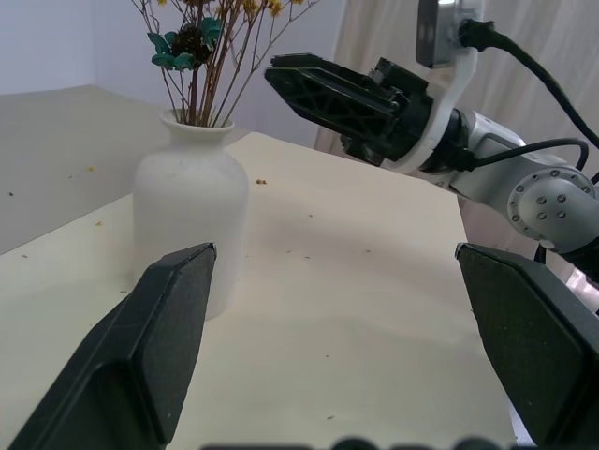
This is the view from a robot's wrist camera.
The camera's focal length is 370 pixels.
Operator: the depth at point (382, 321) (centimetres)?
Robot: Approximately 31.1 centimetres.
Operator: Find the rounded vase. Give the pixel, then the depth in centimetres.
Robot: (192, 211), 22.3 centimetres
